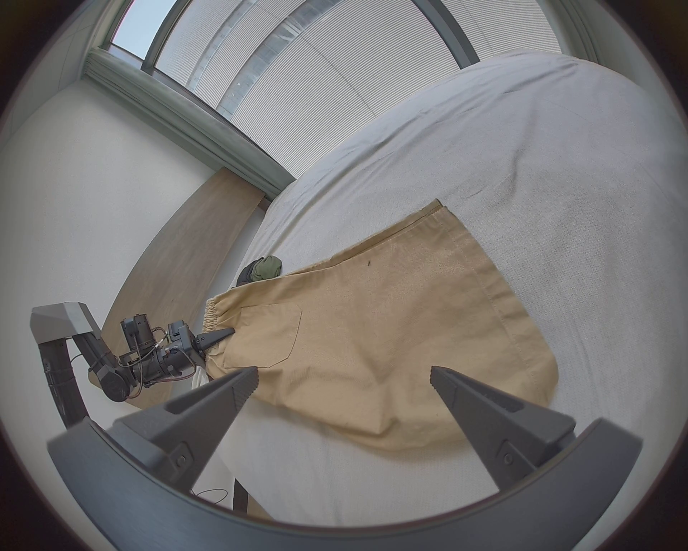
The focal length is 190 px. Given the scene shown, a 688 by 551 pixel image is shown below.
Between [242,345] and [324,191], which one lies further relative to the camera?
[324,191]

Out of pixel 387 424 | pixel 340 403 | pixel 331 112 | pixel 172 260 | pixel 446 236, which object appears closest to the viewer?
pixel 387 424

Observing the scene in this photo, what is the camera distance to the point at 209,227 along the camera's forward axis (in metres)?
0.94

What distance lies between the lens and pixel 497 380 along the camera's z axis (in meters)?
0.11

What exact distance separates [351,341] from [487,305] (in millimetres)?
157

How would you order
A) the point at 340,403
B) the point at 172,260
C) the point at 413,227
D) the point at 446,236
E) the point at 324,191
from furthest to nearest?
the point at 172,260
the point at 324,191
the point at 413,227
the point at 446,236
the point at 340,403

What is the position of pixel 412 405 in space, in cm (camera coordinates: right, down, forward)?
(6.1, 11.5, 13.9)

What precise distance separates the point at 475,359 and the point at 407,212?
9.02 inches

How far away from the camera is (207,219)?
935 millimetres

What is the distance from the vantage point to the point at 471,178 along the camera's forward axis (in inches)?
8.62

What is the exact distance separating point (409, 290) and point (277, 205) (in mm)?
1110

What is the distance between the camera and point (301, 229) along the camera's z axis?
1.835ft

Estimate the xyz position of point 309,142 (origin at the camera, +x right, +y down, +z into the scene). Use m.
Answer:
(-0.234, -0.903, 1.090)

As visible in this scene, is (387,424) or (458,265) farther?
(458,265)

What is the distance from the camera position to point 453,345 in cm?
15.2

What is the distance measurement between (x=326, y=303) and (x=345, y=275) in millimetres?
51

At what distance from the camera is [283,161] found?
1201mm

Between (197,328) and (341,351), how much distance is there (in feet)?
2.94

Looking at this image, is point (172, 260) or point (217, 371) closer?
point (217, 371)

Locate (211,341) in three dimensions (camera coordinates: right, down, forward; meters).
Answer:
(-0.244, 0.121, 0.288)

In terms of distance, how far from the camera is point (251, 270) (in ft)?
1.81

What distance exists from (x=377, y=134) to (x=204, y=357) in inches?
33.90

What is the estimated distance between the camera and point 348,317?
0.25 m
